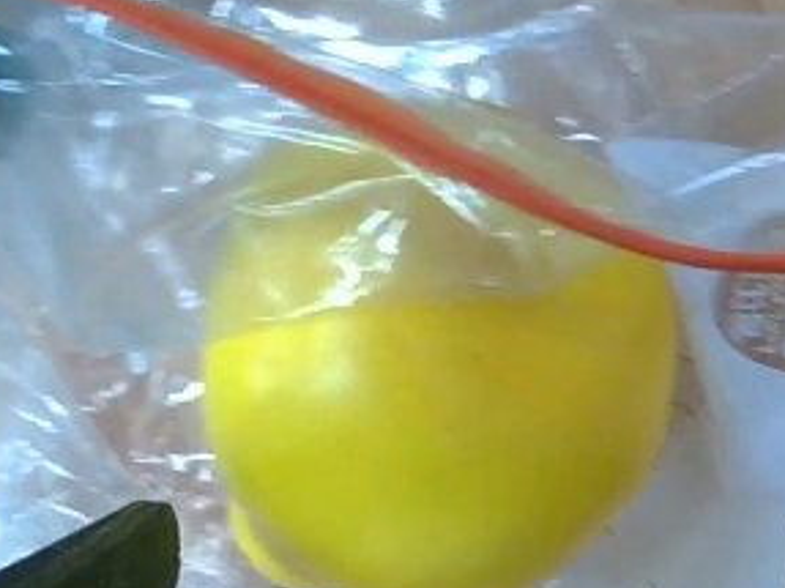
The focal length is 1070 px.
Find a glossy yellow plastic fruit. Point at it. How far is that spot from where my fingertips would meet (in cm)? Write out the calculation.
Where the fingertips would meet: pixel (479, 537), depth ≈ 14.9 cm
Glossy yellow plastic fruit: pixel (438, 370), depth ≈ 14.5 cm
Forward = object depth − fingertip depth = 14.5 − 14.9 = -0.4 cm
Right of the fingertips ≈ -0.5 cm
Down from the fingertips ≈ -2.3 cm
Straight-line distance = √(forward² + right² + down²) = √((-0.4)² + (-0.5)² + (-2.3)²) = 2.4 cm
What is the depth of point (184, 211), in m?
0.199
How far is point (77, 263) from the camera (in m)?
0.208
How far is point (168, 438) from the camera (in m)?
0.214
